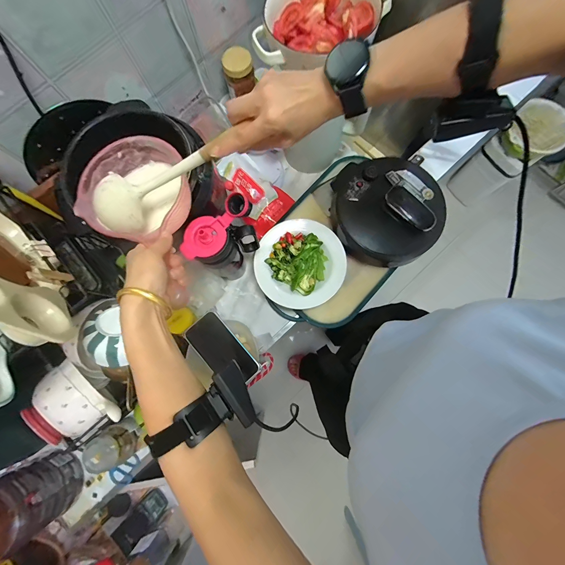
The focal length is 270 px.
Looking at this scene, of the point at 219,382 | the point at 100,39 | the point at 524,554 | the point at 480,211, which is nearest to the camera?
the point at 524,554

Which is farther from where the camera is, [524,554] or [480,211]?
[480,211]

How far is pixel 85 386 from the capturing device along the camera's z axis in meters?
0.503

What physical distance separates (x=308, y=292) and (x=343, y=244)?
143mm

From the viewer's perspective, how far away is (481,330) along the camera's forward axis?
208mm

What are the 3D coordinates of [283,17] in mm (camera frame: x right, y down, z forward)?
(2, -439, 453)

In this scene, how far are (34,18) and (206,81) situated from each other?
360mm

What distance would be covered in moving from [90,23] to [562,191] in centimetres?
218.4

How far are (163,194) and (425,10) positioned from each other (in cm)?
55.9

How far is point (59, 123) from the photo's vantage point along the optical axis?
53.9cm

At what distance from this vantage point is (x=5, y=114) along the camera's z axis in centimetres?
47.7

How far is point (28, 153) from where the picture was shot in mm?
543

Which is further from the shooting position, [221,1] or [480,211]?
[480,211]

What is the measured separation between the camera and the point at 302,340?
4.418 feet

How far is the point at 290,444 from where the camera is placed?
3.043 feet

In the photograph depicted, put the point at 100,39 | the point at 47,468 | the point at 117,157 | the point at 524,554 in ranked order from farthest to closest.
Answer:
the point at 47,468 > the point at 100,39 > the point at 117,157 > the point at 524,554

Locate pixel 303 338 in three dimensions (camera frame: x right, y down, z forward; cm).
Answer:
(10.2, 27.6, 134.3)

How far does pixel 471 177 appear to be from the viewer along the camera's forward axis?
138.9 cm

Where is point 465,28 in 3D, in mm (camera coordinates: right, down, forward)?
(151, -209, 226)

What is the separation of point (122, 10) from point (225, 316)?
2.025 ft

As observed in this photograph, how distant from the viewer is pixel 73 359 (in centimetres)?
51.4

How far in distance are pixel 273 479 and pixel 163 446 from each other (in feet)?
2.400

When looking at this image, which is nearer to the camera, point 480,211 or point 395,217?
point 395,217
